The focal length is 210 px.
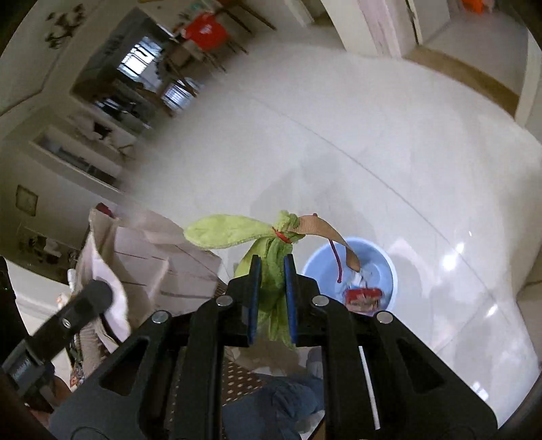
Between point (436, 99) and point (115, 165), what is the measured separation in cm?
478.4

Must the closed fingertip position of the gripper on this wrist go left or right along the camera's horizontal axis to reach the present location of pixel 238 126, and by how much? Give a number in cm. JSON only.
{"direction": "left", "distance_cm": 24.4}

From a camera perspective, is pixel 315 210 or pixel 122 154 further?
pixel 122 154

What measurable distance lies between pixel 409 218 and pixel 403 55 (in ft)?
3.60

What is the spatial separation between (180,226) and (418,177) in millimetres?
1412

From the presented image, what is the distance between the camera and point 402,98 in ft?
2.65

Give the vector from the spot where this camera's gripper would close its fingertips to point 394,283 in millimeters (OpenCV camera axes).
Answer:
(276, 129, 263)

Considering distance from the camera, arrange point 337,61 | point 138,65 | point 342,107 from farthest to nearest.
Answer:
point 138,65 > point 337,61 > point 342,107

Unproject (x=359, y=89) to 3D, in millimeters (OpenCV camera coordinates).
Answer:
(499, -681, 968)

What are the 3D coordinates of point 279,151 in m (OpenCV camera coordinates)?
(0.044, -0.315, 1.103)

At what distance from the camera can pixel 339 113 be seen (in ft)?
3.23

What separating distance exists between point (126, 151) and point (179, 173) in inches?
127.58

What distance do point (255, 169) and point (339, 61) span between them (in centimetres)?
100.5

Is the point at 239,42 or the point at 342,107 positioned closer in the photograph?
the point at 342,107

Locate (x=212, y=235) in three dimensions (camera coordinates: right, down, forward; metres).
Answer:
(-0.039, 0.017, 0.136)

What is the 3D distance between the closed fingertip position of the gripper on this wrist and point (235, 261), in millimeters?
900

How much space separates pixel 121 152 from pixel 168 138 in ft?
8.02

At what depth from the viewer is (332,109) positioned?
3.353ft

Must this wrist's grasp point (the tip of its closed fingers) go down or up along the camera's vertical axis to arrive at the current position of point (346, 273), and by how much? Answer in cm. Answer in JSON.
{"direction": "down", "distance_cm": 16.9}

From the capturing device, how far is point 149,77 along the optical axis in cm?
341.4

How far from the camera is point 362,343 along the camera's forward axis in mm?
64

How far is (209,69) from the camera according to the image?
258.3 cm

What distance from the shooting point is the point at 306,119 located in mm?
1091

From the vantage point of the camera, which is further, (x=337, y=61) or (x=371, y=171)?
(x=337, y=61)

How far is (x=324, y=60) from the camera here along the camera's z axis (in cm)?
124.1

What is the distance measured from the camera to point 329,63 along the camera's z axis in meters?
1.20

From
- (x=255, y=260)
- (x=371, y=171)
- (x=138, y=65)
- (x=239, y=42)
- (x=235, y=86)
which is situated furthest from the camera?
(x=138, y=65)
